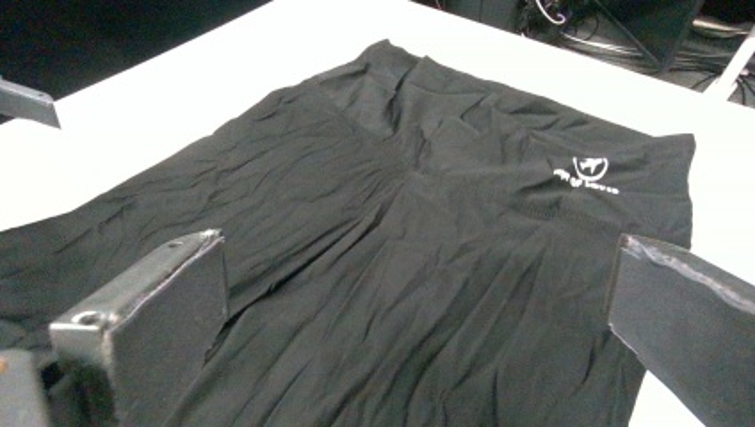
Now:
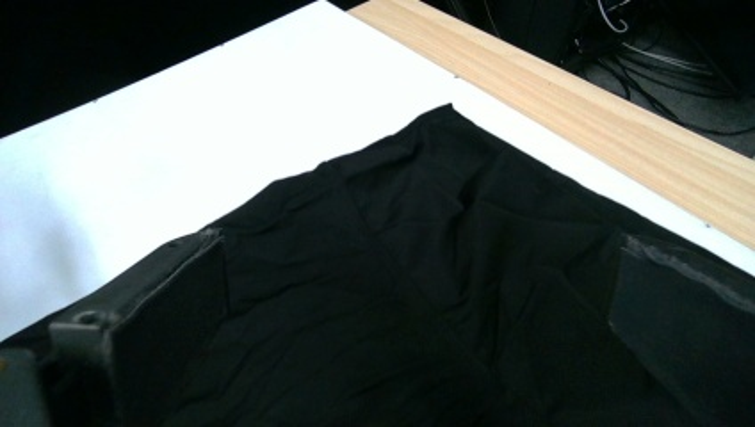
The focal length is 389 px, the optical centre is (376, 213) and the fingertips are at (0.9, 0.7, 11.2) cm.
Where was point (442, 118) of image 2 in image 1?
[381, 46]
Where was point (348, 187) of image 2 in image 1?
[320, 88]
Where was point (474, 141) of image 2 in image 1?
[404, 57]
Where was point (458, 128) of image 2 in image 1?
[391, 51]
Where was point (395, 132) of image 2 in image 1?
[353, 61]
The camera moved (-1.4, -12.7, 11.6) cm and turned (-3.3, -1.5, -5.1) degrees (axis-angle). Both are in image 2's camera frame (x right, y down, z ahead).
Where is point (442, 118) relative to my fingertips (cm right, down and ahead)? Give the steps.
Same point in image 1: (381, 46)
Lens distortion: small
Corrected for the turn = (381, 46) rotated by (3.3, 1.5, 5.1) degrees = (408, 20)
Disparity in y = 20 - 118 = -98 px
Pixels from centre = 20 - 213 = -193 px
Depth = (focal length * move down - pixels from centre * move ahead) / disparity = (389 * (-12.7) - (-193) * 11.6) / (-98) = (-4940.3 - (-2238.8)) / (-98) = -2701.5 / (-98) = 27.6 cm
Right of the camera = (x - centre x) * depth / focal length = (442 - 376) * 27.6 / 389 = 4.7 cm
Down from the camera = (y - centre y) * depth / focal length = (118 - 213) * 27.6 / 389 = -6.7 cm
Offset = (right, down, depth) - fingertips = (4.7, -6.7, 27.6) - (0.9, 0.7, 11.2) = (3.8, -7.4, 16.4) cm
Would closing now pinch that exact spot? no
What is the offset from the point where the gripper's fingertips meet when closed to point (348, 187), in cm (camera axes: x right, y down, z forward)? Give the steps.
Same point in image 1: (320, 88)
Lens distortion: small
Corrected for the turn = (320, 88) rotated by (3.3, 1.5, 5.1) degrees = (342, 59)
Disparity in y = 59 - 187 = -128 px
Pixels from centre = 59 - 213 = -154 px
Depth = (focal length * move down - pixels from centre * move ahead) / disparity = (389 * (-12.7) - (-154) * 11.6) / (-128) = (-4940.3 - (-1786.4)) / (-128) = -3153.9 / (-128) = 24.6 cm
Right of the camera = (x - centre x) * depth / focal length = (348 - 376) * 24.6 / 389 = -1.8 cm
Down from the camera = (y - centre y) * depth / focal length = (187 - 213) * 24.6 / 389 = -1.6 cm
Offset = (right, down, depth) - fingertips = (-1.8, -1.6, 24.6) - (0.9, 0.7, 11.2) = (-2.7, -2.3, 13.4) cm
Would closing now pinch that exact spot? no
